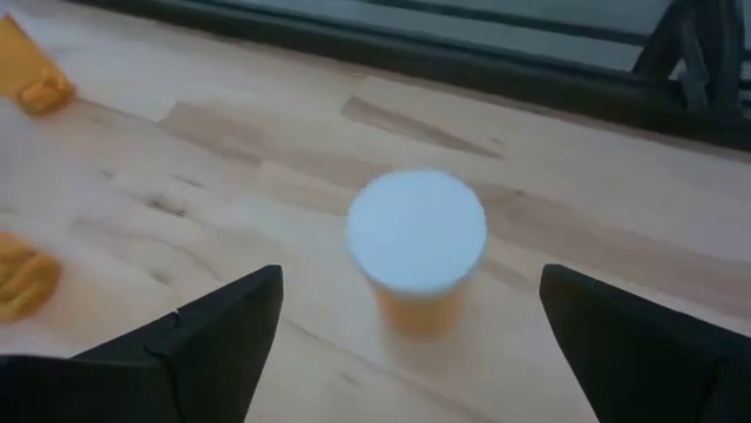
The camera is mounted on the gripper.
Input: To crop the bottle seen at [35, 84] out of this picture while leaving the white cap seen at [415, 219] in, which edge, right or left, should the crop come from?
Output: left
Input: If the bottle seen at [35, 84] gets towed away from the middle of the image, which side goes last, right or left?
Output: right
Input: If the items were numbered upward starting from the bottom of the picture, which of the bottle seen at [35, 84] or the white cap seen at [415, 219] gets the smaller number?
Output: the white cap
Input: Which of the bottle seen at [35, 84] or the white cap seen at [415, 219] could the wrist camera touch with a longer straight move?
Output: the bottle
